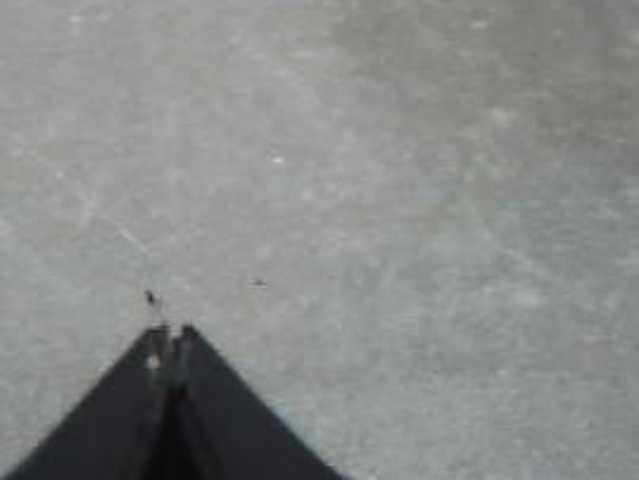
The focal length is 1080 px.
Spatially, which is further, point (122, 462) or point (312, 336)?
point (312, 336)

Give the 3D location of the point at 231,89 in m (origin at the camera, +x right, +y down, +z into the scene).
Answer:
(-0.027, -0.047, 0.333)

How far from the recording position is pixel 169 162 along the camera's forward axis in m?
0.304

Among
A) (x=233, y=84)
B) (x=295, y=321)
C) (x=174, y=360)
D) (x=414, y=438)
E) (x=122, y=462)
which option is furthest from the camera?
(x=233, y=84)

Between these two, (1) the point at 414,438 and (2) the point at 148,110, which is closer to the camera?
(1) the point at 414,438

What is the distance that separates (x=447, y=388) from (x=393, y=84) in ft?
0.396

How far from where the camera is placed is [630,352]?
27.2 cm

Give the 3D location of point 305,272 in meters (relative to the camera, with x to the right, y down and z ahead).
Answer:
(-0.004, 0.008, 0.278)

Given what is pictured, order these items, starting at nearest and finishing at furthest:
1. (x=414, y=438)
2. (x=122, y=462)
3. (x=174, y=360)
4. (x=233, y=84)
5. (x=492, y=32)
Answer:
(x=122, y=462), (x=174, y=360), (x=414, y=438), (x=233, y=84), (x=492, y=32)

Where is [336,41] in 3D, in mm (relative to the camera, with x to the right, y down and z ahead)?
(6, -66, 360)

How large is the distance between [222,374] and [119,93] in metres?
0.225

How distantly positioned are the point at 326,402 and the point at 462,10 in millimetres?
184

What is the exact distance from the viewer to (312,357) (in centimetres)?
25.8

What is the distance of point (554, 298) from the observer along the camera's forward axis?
283 millimetres

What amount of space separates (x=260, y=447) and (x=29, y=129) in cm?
22.9

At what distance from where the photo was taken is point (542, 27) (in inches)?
14.94

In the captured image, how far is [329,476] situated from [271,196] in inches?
8.11

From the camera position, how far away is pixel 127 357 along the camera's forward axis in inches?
4.74

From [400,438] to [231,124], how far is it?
116 mm

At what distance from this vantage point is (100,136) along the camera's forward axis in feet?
1.015

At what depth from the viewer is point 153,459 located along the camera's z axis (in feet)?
0.357

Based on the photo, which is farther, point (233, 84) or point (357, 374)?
point (233, 84)

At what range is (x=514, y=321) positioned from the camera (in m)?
0.275
